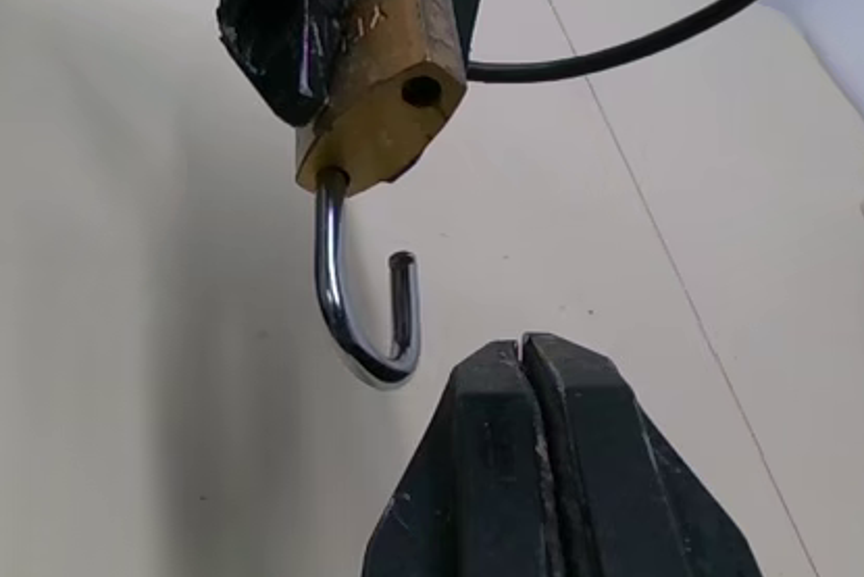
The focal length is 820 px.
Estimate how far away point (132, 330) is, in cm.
24.6
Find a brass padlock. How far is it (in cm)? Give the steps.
Location: (396, 92)
Endpoints: (340, 58), (457, 107)
Size in the image = √((457 - 340)² + (107 - 58)²) = 127 px
Actual size ≈ 1.6 cm
Distance = focal length · actual size / size in the image = 820 · 1.6 / 127 = 10.3 cm
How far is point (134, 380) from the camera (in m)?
0.235
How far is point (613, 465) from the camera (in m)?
0.069
